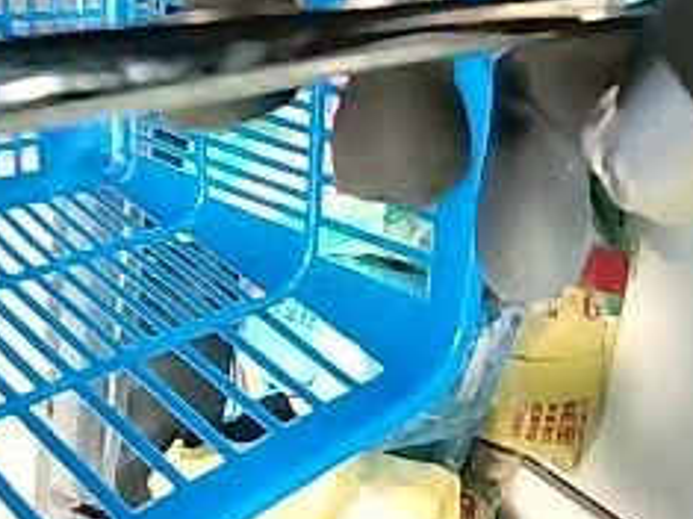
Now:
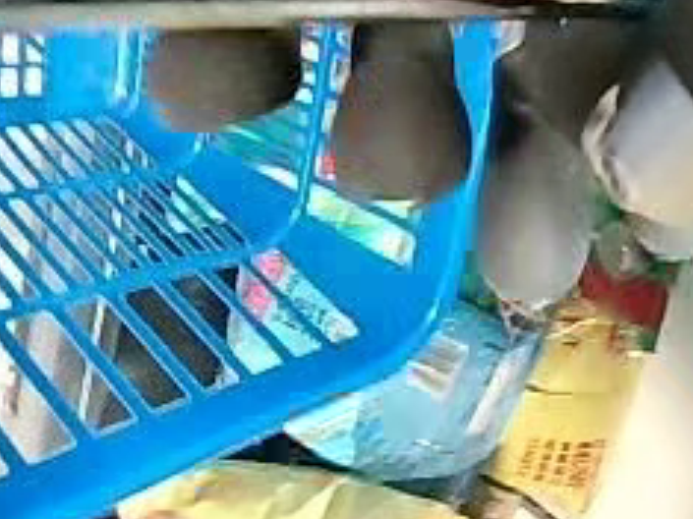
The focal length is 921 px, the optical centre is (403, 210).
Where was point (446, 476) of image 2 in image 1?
[441, 440]
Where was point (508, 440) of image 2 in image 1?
[499, 405]
